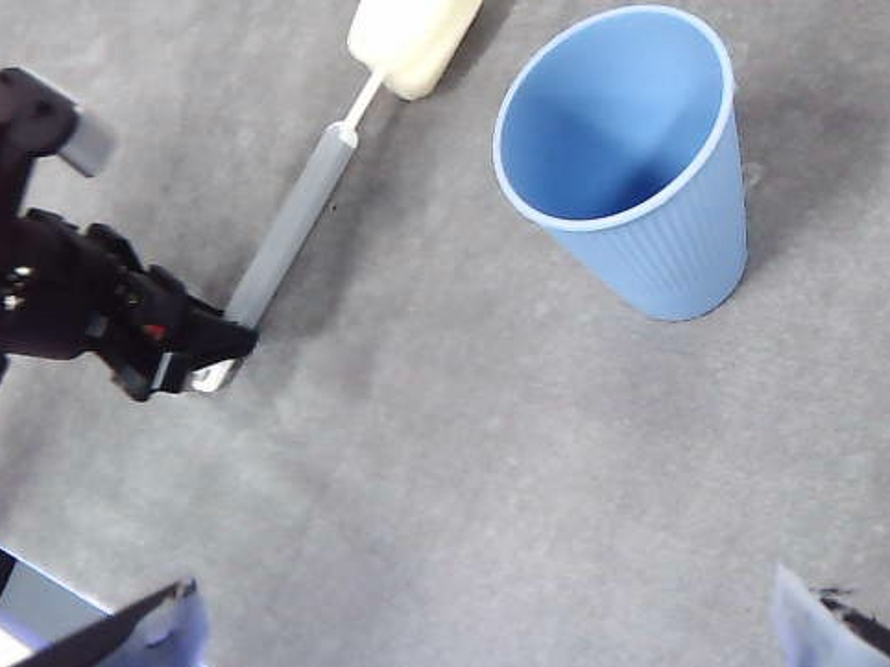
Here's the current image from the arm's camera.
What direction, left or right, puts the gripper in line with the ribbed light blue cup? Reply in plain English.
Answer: That's right.
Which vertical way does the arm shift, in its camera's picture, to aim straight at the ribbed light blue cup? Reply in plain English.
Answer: That's a move up.
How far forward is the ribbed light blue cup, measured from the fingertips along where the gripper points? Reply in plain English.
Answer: 250 mm more.
